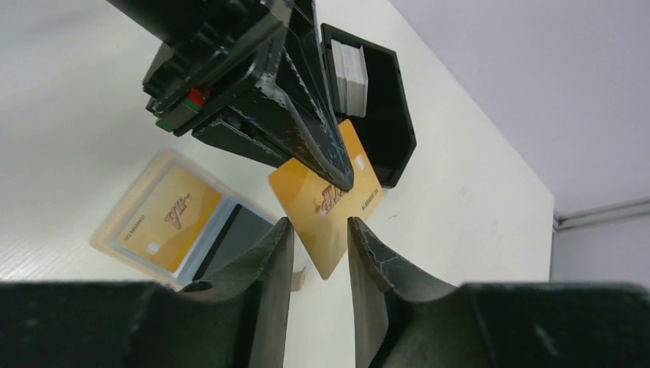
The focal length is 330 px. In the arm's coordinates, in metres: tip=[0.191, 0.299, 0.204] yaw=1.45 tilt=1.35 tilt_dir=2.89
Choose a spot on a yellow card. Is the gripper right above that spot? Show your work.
Yellow card: pixel (161, 231)
Spot straight below the gripper: (309, 227)
Error right in the image ≈ -0.050 m
Error up in the image ≈ 0.034 m
Image right, in the arm's axes = (cos(yaw), sin(yaw)) = (cos(1.45), sin(1.45)) = (0.121, 0.993)
Image up, in the arm's axes = (-sin(yaw), cos(yaw)) = (-0.993, 0.121)
Move = error right · image right + error up · image up = -0.050 · (0.121, 0.993) + 0.034 · (-0.993, 0.121) = (-0.040, -0.046) m
New position = tip + move = (0.191, 0.299) + (-0.040, -0.046) = (0.151, 0.253) m
Distance to move = √((-0.040)² + (-0.046)²) = 0.061 m
Lined up (within 0.02 m)? 0.061 ≥ 0.02, so no
